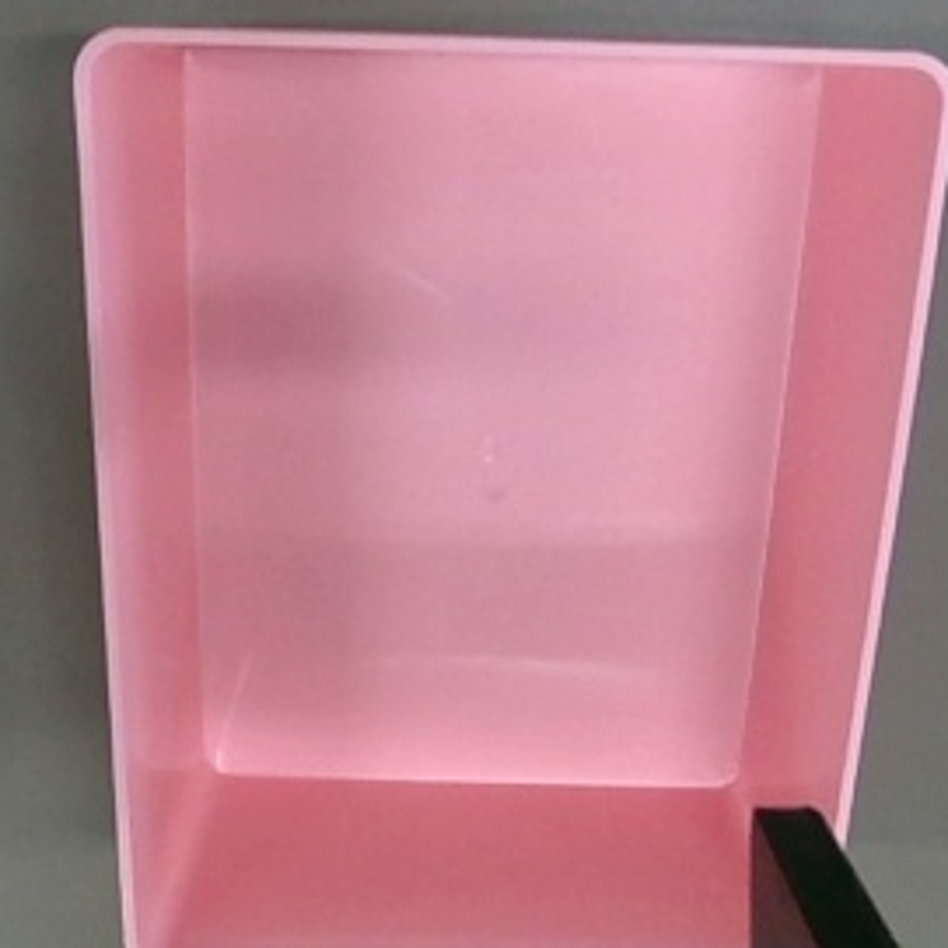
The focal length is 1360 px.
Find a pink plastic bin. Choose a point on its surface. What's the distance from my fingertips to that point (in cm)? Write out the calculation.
Where the fingertips would meet: pixel (352, 834), depth ≈ 16.4 cm
Pink plastic bin: pixel (508, 351), depth ≈ 49.5 cm
Ahead = object depth - fingertip depth = 49.5 - 16.4 = 33.1 cm
Right of the fingertips ≈ 3.5 cm
Down from the fingertips ≈ -5.6 cm
Distance = sqrt(ahead^2 + right^2 + down^2) = sqrt(33.1^2 + 3.5^2 + (-5.6)^2) = 33.8 cm
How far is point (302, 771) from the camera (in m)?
0.56
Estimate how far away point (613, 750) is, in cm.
55.1
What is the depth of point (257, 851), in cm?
51.6
